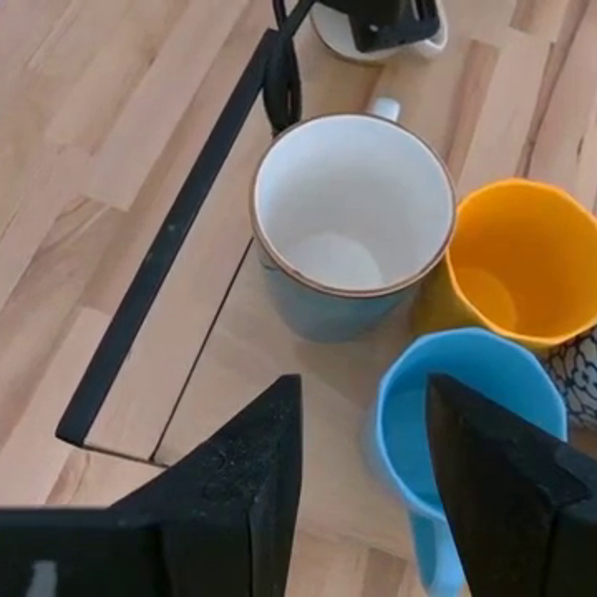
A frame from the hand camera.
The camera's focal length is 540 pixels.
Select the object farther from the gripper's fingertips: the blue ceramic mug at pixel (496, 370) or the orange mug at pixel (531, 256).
orange mug
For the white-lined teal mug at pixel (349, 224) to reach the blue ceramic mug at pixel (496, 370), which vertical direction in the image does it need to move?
down
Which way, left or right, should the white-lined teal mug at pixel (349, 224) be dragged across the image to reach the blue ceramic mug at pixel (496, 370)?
right
